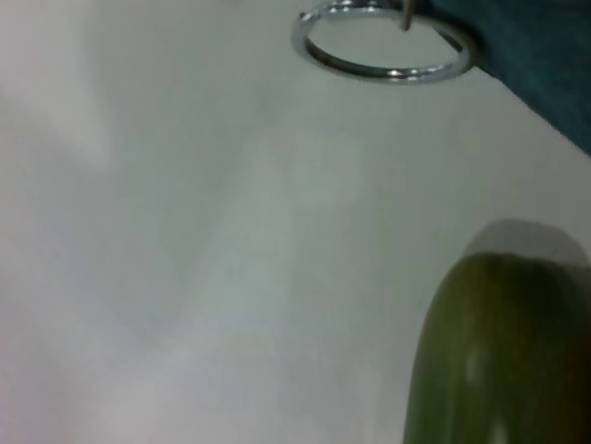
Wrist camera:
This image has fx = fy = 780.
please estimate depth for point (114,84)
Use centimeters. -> Roughly 26.3 centimeters.
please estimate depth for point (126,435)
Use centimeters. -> Roughly 26.2 centimeters.
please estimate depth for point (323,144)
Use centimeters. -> Roughly 24.0 centimeters.
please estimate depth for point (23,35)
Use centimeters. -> Roughly 27.3 centimeters.
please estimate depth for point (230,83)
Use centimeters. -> Roughly 25.0 centimeters.
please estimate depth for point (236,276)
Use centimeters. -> Roughly 25.0 centimeters.
